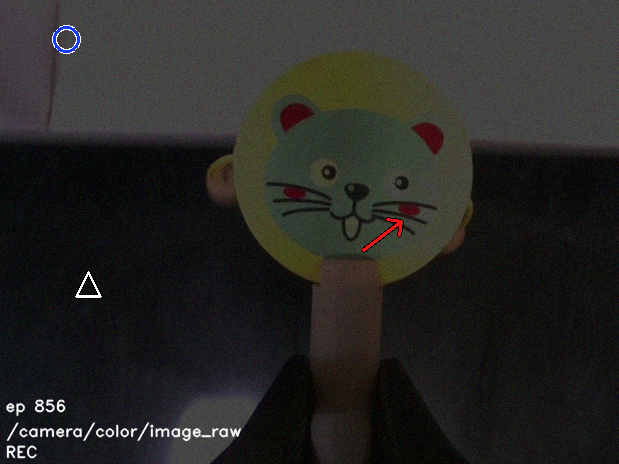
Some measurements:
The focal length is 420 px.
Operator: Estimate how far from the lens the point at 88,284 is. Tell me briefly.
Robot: Depth: 22.0 cm.
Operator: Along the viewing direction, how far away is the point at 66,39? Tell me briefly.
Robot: The camera is 13.7 cm from the point at 66,39.
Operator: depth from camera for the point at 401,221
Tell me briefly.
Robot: 8.7 cm.
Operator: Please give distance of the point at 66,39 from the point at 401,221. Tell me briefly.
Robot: Best guess: 12.2 cm.
